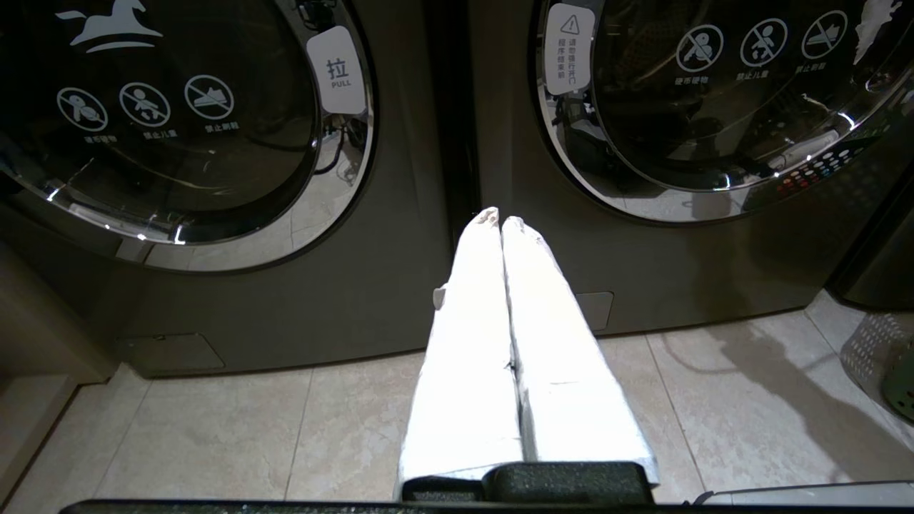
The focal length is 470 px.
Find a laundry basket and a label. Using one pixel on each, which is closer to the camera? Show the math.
Laundry basket: pixel (877, 352), depth ≈ 83.4 cm
Label: pixel (331, 47), depth ≈ 52.3 cm
Depths: 52.3 < 83.4
Answer: label
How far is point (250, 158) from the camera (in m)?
0.613
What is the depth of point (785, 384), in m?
0.810
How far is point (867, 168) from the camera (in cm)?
68.7
